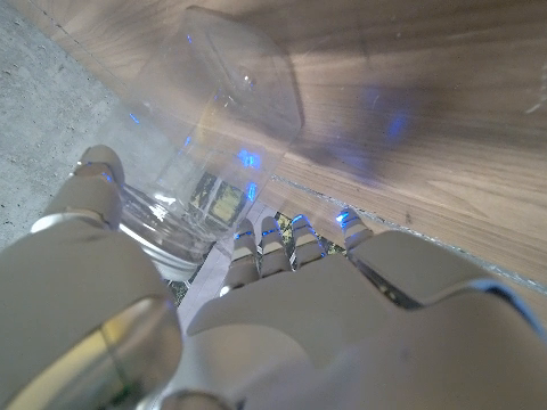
What's the straight distance from the surface at 35,68 over to the surface at 465,205?
A) 46 cm
B) 82 cm
B

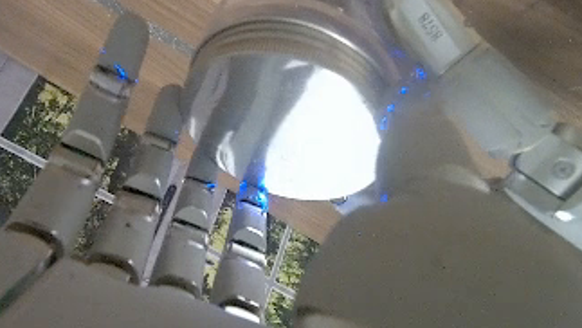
What's the straight distance from the surface at 532,2 over to the surface at 557,45?
A) 2 cm
B) 3 cm
B

